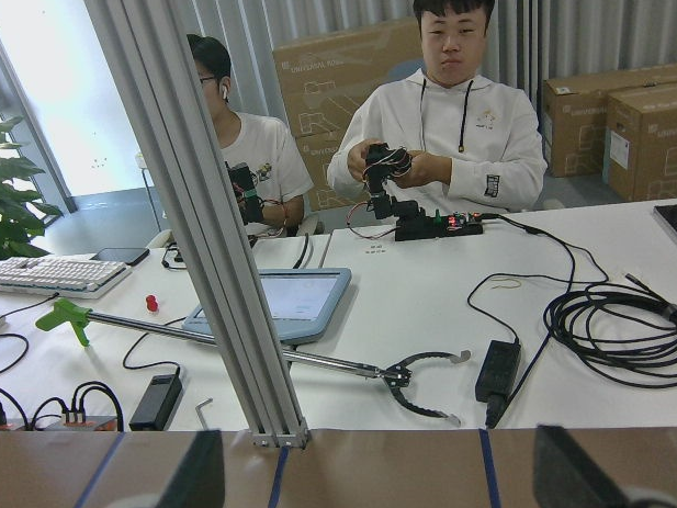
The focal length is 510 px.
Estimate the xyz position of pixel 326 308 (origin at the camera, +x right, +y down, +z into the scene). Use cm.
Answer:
(-2.2, 10.1, 93.7)

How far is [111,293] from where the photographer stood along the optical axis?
119.8 cm

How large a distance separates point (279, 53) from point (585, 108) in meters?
1.672

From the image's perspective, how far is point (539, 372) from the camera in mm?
760

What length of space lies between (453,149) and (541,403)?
2.808 ft

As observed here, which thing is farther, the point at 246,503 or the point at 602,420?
the point at 602,420

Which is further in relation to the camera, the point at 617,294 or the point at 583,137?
the point at 583,137

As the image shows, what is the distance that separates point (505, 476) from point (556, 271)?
525 millimetres

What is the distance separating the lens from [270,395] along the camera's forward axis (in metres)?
0.579

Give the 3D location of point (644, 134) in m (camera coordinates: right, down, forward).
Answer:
(1.416, -0.554, 2.355)

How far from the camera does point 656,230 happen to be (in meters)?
1.018

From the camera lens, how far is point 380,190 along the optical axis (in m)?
1.187

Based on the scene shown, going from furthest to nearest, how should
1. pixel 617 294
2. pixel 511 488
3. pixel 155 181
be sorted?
1. pixel 617 294
2. pixel 511 488
3. pixel 155 181

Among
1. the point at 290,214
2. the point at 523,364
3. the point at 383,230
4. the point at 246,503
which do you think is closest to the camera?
the point at 246,503

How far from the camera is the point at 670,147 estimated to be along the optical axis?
93.64 inches

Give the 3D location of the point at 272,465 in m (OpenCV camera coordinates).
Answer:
(-0.078, 0.252, 0.608)

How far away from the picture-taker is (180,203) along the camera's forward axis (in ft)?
1.521

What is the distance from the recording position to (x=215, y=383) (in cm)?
86.6

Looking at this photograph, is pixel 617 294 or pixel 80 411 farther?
pixel 617 294

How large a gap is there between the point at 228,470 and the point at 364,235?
28.11 inches

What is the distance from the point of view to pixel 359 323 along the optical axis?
3.074ft

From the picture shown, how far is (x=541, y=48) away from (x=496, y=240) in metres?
2.388

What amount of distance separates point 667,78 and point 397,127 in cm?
209.1
